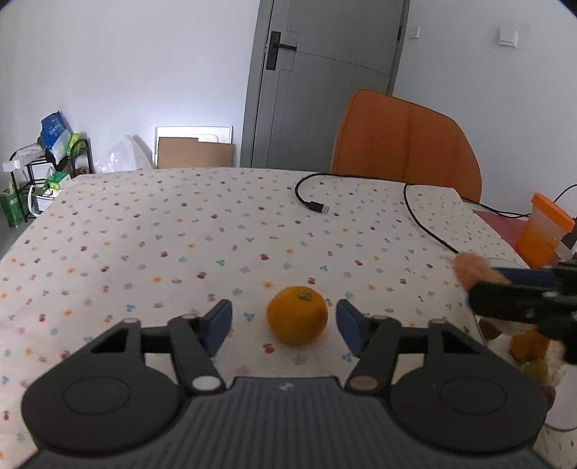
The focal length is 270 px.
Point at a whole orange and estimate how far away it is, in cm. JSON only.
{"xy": [296, 315], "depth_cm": 15.8}
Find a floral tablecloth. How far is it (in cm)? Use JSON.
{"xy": [180, 235], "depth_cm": 24.4}
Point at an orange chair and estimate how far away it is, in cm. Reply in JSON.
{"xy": [404, 137], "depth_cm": 61.6}
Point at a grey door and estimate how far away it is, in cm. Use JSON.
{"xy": [325, 72], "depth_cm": 131.6}
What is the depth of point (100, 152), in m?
1.329
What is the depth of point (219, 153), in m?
1.447
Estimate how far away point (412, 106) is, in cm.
61.5
